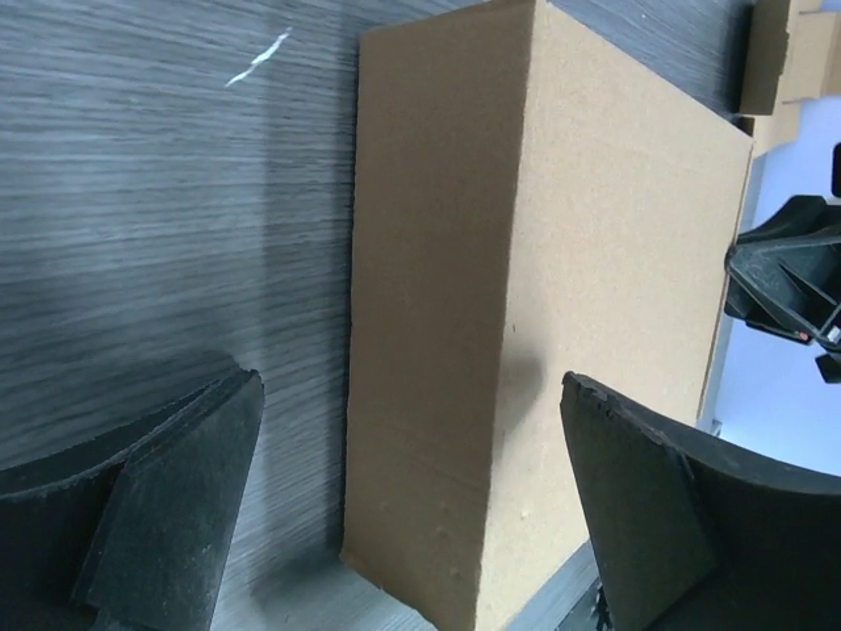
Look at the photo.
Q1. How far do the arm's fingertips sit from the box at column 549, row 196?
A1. 6.4 cm

